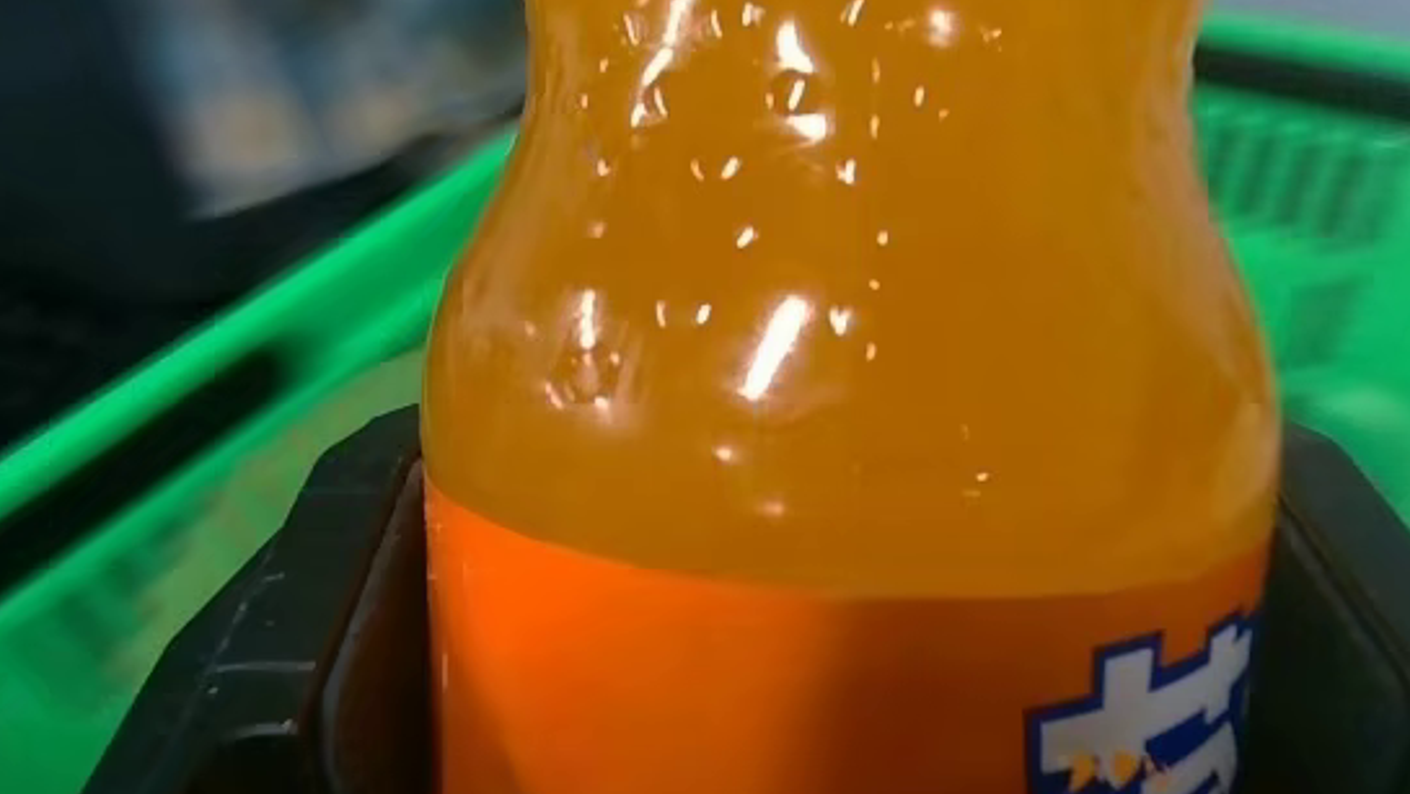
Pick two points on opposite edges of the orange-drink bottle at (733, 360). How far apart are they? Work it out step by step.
Actual span: about 5.4 cm
Edges: (431, 357), (1269, 366)
Span in the image = sqrt((1269 - 431)^2 + (366 - 357)^2) = 838 px
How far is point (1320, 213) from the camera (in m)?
0.323
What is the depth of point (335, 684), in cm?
6.0
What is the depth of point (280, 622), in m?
0.063
